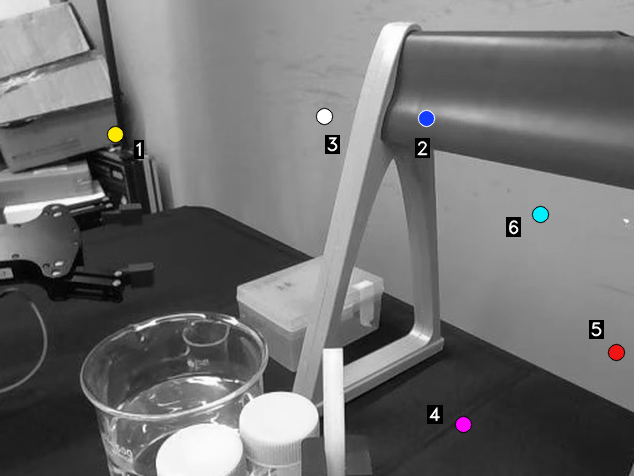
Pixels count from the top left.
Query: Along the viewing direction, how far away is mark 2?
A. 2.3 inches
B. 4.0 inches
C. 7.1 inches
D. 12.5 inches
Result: D.
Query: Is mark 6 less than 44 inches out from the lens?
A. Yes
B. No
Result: A.
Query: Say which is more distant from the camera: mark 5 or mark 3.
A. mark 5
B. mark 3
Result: B.
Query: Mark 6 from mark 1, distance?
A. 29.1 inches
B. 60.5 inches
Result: B.
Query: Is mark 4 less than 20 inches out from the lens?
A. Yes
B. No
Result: A.
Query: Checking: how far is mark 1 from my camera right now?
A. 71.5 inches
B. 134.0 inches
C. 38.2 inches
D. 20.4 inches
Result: A.
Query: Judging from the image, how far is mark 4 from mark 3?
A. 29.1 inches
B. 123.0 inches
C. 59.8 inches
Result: A.
